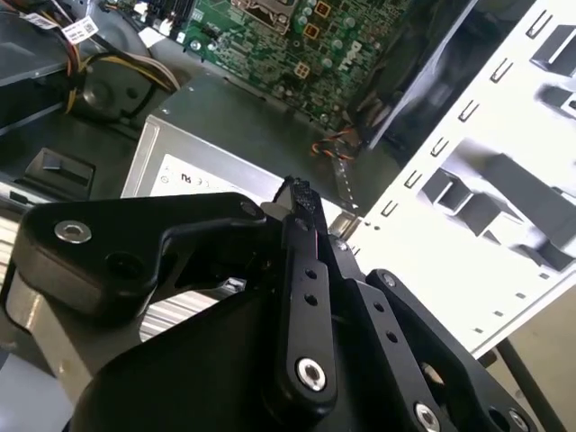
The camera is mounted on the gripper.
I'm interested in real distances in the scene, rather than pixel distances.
distance from the spot at (133, 136) to the spot at (541, 388)? 245.7 centimetres
What is the true 3D distance from the spot at (282, 162) to the spot at (314, 196)? 9.3 centimetres
Which is the more faraway one, the spot at (104, 257) or the spot at (282, 162)? the spot at (282, 162)
